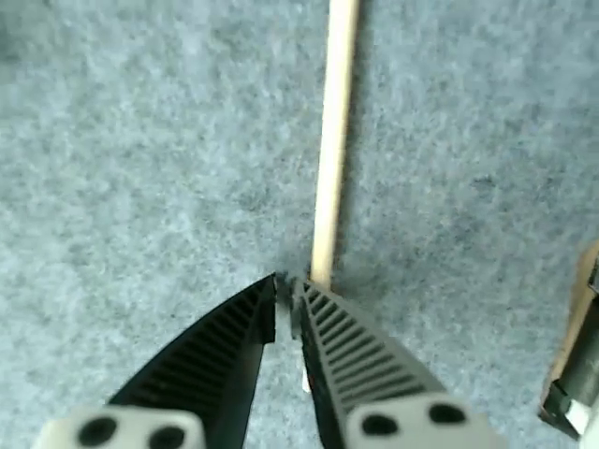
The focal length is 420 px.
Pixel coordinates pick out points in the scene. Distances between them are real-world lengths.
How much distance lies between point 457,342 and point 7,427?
0.486ft

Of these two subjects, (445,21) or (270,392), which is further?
(270,392)

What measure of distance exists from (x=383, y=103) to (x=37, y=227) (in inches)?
3.62

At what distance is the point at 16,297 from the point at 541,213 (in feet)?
0.485

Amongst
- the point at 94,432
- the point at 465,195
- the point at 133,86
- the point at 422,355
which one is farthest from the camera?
the point at 422,355

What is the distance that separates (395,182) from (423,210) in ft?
0.040

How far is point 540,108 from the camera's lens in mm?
107

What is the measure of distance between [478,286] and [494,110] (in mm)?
53

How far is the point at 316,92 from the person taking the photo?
10.0 cm

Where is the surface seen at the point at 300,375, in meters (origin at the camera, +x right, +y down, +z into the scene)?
(0.000, 0.049, 0.138)

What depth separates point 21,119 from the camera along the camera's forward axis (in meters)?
0.096

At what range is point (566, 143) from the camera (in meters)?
0.112

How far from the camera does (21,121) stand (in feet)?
0.316

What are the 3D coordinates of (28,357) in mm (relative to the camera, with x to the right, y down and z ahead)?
(-80, 39, 124)

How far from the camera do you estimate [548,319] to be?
0.138m

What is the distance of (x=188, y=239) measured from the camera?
11.3 centimetres

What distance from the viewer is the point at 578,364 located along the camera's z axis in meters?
0.140

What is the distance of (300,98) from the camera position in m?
0.100

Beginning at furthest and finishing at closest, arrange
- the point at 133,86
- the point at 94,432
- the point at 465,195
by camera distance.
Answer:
the point at 465,195 > the point at 133,86 > the point at 94,432

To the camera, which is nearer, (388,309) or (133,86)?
(133,86)

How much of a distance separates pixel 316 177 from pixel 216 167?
2.5 centimetres

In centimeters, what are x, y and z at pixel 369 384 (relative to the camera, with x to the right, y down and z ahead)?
(1.4, 3.2, 8.3)

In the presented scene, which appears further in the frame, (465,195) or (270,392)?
(270,392)
